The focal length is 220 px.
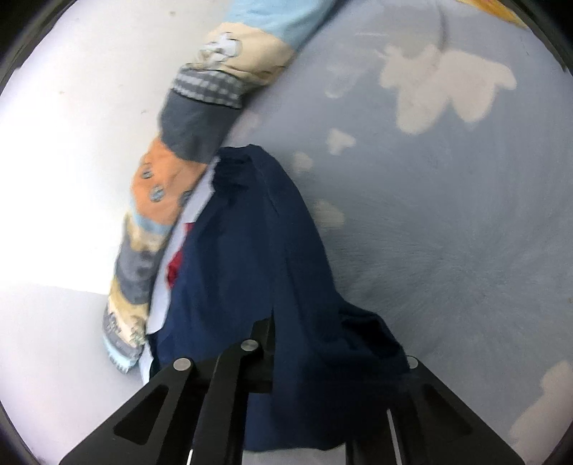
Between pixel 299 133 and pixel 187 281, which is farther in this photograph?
pixel 187 281

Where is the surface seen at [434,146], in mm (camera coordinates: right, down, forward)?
(71, -49, 86)

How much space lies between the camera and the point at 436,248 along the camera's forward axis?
0.080 meters

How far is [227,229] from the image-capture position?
0.231m

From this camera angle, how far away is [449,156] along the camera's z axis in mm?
79

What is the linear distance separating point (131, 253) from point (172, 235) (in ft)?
0.381

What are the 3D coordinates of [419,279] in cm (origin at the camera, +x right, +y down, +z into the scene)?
(5.5, 1.5, 8.3)

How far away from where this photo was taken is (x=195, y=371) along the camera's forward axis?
0.214 ft

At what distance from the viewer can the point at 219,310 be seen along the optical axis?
0.670 feet

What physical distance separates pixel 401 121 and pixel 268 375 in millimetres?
142

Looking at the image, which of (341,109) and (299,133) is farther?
(299,133)

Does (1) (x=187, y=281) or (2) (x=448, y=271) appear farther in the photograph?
(1) (x=187, y=281)

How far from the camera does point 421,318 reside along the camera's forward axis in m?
0.078

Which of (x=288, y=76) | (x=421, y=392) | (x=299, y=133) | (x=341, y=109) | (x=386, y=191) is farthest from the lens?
(x=288, y=76)

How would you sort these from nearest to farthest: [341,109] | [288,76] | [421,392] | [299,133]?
[421,392] < [341,109] < [299,133] < [288,76]

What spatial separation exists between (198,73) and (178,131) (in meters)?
0.101

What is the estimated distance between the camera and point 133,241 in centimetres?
39.7

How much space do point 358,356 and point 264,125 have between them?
254 mm

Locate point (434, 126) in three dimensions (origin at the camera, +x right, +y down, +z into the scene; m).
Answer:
(0.075, -0.061, 0.086)

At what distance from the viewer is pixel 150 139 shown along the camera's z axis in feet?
2.179

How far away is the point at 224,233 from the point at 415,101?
0.704ft

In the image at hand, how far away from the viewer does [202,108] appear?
26.4cm

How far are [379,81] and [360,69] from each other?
33mm
